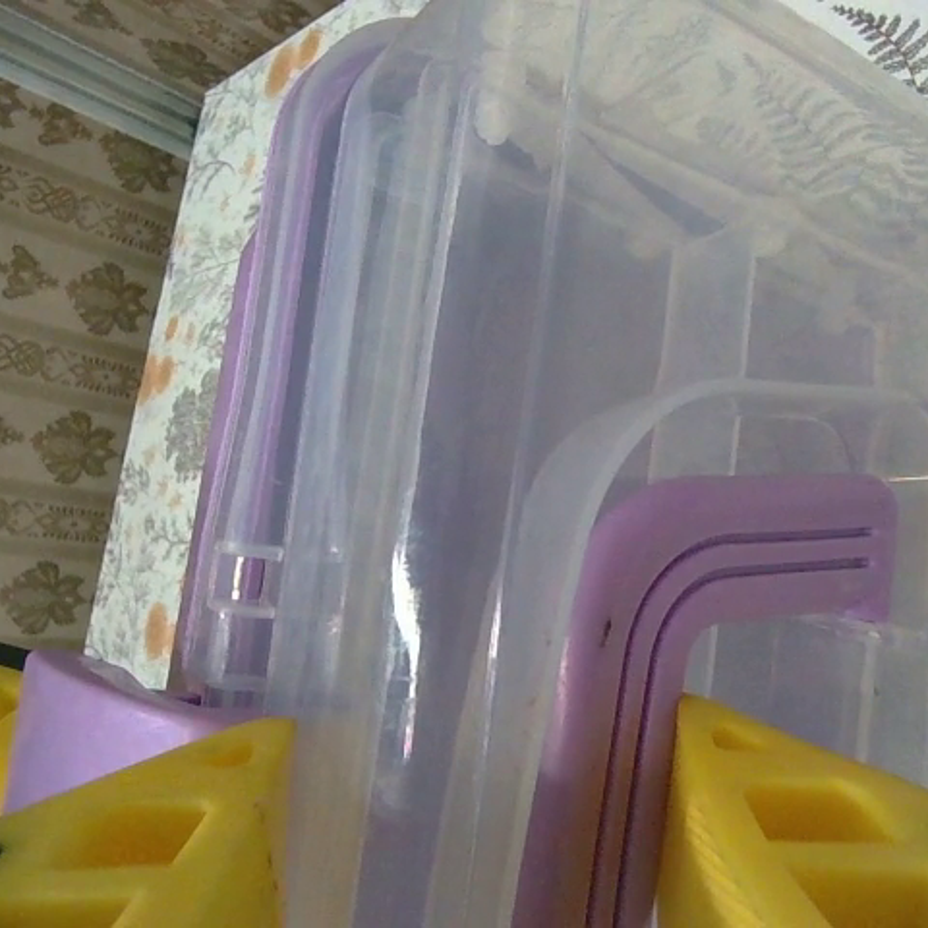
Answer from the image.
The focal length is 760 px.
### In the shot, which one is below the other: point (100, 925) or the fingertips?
point (100, 925)

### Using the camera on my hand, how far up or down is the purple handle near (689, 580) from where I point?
up: 2.4 cm

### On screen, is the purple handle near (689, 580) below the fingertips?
no

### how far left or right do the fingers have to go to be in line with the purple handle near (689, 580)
right: 2.4 cm

